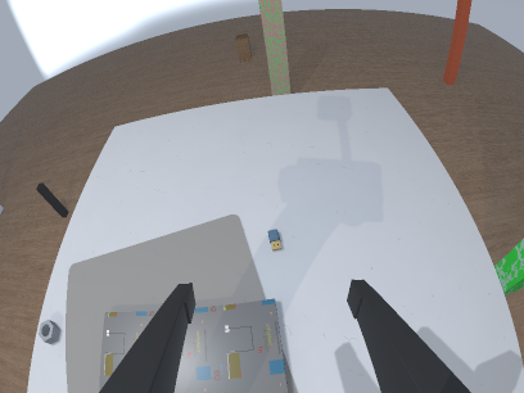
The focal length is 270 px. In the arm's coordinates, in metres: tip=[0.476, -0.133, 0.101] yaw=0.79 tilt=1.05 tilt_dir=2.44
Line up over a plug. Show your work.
Plug: pixel (274, 239)
Where the gripper would land if lowered straight down: (285, 343)
Gap right in the image ~ -0.007 m
Gap up in the image ~ 0.135 m
Image right, in the arm's axes = (cos(yaw), sin(yaw)) = (cos(0.79), sin(0.79)) = (0.704, 0.710)
Image up, in the arm's axes = (-sin(yaw), cos(yaw)) = (-0.710, 0.704)
Move = gap right * image right + gap up * image up = -0.007 * (0.704, 0.710) + 0.135 * (-0.710, 0.704) = (-0.101, 0.090) m
Target = tip + move = (0.476, -0.133) + (-0.101, 0.090) = (0.375, -0.043) m
Length of the move = sqrt((-0.101)**2 + 0.090**2) = 0.135 m
Lined up to begin with (within 0.02 m)? 0.135 >= 0.02, so no
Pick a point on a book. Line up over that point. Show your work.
Book: pixel (217, 370)
Where the gripper would land if lowered straight down: (285, 343)
Gap right in the image ~ -0.074 m
Gap up in the image ~ -0.031 m
Image right, in the arm's axes = (cos(yaw), sin(yaw)) = (cos(0.79), sin(0.79)) = (0.704, 0.710)
Image up, in the arm's axes = (-sin(yaw), cos(yaw)) = (-0.710, 0.704)
Move = gap right * image right + gap up * image up = -0.074 * (0.704, 0.710) + (-0.031) * (-0.710, 0.704) = (-0.030, -0.074) m
Target = tip + move = (0.476, -0.133) + (-0.030, -0.074) = (0.446, -0.207) m
Length of the move = sqrt((-0.030)**2 + (-0.074)**2) = 0.080 m
Lined up to begin with (within 0.02 m)? 0.080 >= 0.02, so no
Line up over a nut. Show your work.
Nut: pixel (45, 330)
Where the gripper would land if lowered straight down: (285, 343)
Gap right in the image ~ -0.360 m
Gap up in the image ~ -0.013 m, after correcting for the viewing angle (in raw pixels, the point is above the landing spot)
Image right, in the arm's axes = (cos(yaw), sin(yaw)) = (cos(0.79), sin(0.79)) = (0.704, 0.710)
Image up, in the arm's axes = (-sin(yaw), cos(yaw)) = (-0.710, 0.704)
Move = gap right * image right + gap up * image up = -0.360 * (0.704, 0.710) + (-0.013) * (-0.710, 0.704) = (-0.244, -0.265) m
Target = tip + move = (0.476, -0.133) + (-0.244, -0.265) = (0.232, -0.398) m
Length of the move = sqrt((-0.244)**2 + (-0.265)**2) = 0.360 m
Lined up to begin with (within 0.02 m)? 0.360 >= 0.02, so no
